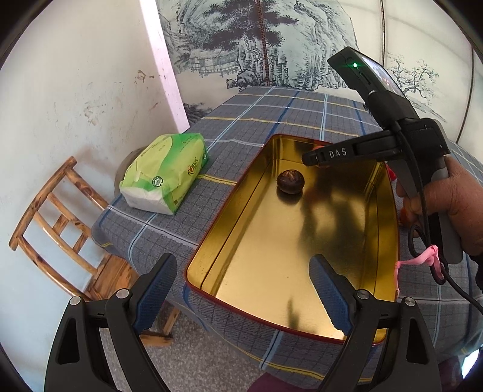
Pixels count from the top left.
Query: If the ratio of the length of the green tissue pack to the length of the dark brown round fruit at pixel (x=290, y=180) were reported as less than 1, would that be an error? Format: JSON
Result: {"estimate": "yes"}
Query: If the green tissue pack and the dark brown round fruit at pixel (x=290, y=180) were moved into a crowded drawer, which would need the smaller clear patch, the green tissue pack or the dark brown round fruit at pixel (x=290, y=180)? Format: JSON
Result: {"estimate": "the dark brown round fruit"}
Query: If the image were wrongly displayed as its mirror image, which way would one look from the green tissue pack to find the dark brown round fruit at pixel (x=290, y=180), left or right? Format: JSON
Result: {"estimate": "left"}
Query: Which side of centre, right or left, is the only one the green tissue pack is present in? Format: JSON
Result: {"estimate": "left"}
